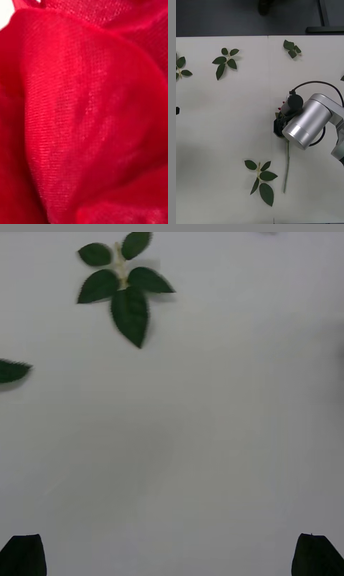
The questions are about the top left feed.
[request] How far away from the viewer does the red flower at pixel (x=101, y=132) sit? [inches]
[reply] 2.1 inches
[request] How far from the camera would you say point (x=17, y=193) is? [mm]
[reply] 64 millimeters
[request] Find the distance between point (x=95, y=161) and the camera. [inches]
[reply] 2.2 inches
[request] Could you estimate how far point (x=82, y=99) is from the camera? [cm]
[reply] 5.4 centimeters
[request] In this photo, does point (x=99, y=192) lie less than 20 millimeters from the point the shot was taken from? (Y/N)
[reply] N
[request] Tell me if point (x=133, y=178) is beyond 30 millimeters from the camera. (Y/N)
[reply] Y
